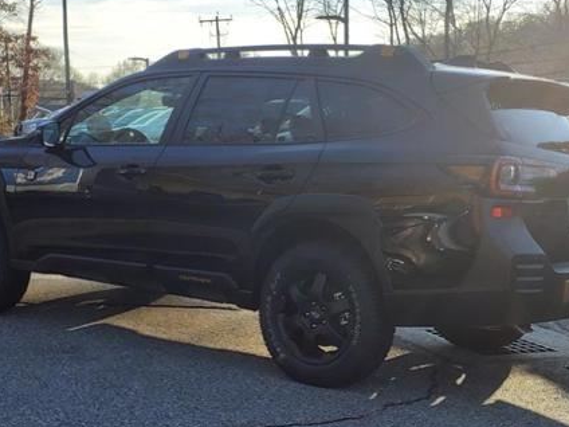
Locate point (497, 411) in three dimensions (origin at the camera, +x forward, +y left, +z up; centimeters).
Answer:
(411, -105, -98)

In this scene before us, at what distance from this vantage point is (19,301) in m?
6.19

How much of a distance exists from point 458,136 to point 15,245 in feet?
10.3

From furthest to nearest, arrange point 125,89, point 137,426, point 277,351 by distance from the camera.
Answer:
point 125,89, point 277,351, point 137,426

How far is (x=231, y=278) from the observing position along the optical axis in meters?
4.63

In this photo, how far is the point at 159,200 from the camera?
4.88 meters

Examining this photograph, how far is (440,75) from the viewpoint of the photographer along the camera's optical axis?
4210 mm

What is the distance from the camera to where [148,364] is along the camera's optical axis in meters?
4.77

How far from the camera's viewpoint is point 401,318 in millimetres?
4092

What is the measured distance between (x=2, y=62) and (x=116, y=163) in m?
51.0

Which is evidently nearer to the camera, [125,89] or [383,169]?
[383,169]

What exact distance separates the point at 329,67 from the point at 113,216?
5.36 feet

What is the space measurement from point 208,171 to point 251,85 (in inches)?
21.8

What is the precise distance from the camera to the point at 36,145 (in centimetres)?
557

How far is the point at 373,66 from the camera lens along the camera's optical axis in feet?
14.4

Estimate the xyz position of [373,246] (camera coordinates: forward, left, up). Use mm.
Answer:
(4087, -436, -161)

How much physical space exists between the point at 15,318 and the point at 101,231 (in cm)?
113

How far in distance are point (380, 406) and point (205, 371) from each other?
1.06 m

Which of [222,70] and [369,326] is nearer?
[369,326]

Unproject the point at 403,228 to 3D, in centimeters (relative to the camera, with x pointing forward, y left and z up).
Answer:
(400, -57, -7)

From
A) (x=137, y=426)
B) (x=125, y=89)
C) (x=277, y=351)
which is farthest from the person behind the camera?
(x=125, y=89)

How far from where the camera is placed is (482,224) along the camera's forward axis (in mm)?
3843

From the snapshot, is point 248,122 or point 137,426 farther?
point 248,122
